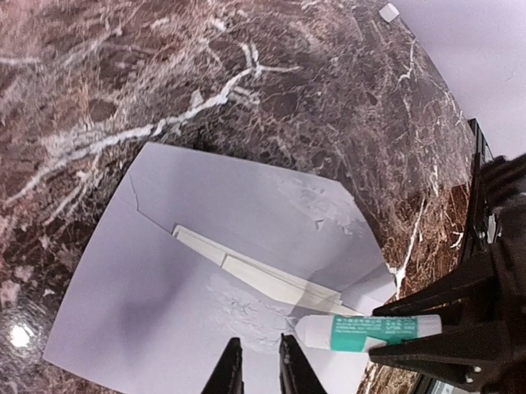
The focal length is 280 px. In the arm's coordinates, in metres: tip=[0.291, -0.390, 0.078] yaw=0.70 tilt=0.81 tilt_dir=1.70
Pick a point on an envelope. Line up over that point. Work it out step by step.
Envelope: at (212, 248)
Going straight down, the gripper lands at: (262, 347)
Gap right in the image ~ 0.003 m
Gap up in the image ~ 0.041 m
Image right, in the arm's axes = (cos(yaw), sin(yaw)) = (cos(0.70), sin(0.70)) = (0.765, 0.644)
Image up, in the arm's axes = (-sin(yaw), cos(yaw)) = (-0.644, 0.765)
Move = gap right * image right + gap up * image up = 0.003 * (0.765, 0.644) + 0.041 * (-0.644, 0.765) = (-0.024, 0.033) m
Target = tip + move = (0.291, -0.390) + (-0.024, 0.033) = (0.267, -0.357) m
Length of the move = sqrt((-0.024)**2 + 0.033**2) = 0.041 m
Already lined up (within 0.02 m)? 0.041 >= 0.02, so no
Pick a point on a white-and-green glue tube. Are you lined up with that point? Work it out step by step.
White-and-green glue tube: at (337, 332)
Going straight down, the gripper lands at: (262, 347)
Gap right in the image ~ 0.066 m
Gap up in the image ~ -0.011 m (measured in the arm's xy plane; from this camera angle, the point appears above the landing spot)
Image right, in the arm's axes = (cos(yaw), sin(yaw)) = (cos(0.70), sin(0.70)) = (0.765, 0.644)
Image up, in the arm's axes = (-sin(yaw), cos(yaw)) = (-0.644, 0.765)
Move = gap right * image right + gap up * image up = 0.066 * (0.765, 0.644) + (-0.011) * (-0.644, 0.765) = (0.058, 0.034) m
Target = tip + move = (0.291, -0.390) + (0.058, 0.034) = (0.349, -0.356) m
Length of the move = sqrt(0.058**2 + 0.034**2) = 0.067 m
Lined up (within 0.02 m)? 0.067 >= 0.02, so no
